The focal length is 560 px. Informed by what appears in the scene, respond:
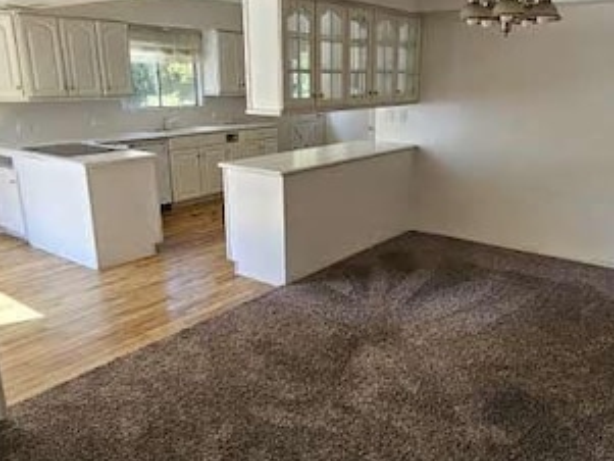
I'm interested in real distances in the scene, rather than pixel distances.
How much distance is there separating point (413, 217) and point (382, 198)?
0.63 meters

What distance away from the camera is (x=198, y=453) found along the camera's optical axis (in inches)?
93.4

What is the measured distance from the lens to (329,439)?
2441mm

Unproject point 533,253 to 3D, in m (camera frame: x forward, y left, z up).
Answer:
(4.89, -2.06, -0.21)

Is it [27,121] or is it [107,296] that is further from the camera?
[27,121]

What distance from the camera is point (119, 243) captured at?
4.82m

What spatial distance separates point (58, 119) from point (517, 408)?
5.26 metres

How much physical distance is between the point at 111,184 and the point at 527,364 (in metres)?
3.44

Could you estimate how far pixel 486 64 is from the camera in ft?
15.9

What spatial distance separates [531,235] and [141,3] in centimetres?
461

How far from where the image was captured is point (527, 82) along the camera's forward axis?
4.62 meters

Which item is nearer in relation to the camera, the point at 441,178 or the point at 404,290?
the point at 404,290

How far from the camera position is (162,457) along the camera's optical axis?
2.35 meters

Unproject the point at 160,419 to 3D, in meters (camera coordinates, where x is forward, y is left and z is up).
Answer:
(2.62, 0.67, -0.88)

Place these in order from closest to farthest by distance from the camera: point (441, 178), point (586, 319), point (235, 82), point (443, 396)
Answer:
point (443, 396) → point (586, 319) → point (441, 178) → point (235, 82)

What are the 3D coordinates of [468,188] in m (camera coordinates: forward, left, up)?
(5.21, -1.55, 0.40)

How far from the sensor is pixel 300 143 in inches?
324

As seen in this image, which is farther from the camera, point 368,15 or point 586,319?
point 368,15

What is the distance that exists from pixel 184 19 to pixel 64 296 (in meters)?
3.82

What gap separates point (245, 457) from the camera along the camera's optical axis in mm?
2342

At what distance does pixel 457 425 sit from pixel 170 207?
15.8 feet

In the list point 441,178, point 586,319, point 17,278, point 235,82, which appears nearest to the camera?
point 586,319

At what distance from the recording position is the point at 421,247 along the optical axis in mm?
5116
